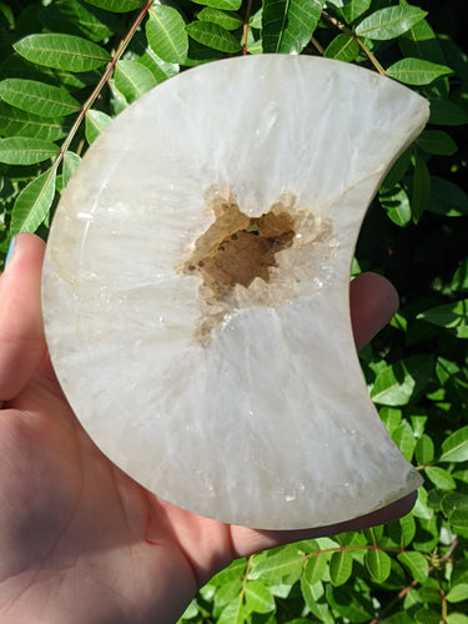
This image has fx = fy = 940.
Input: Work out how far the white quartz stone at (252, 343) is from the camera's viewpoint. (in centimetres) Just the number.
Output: 29.8
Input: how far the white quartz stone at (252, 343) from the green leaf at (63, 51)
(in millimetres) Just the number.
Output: 120
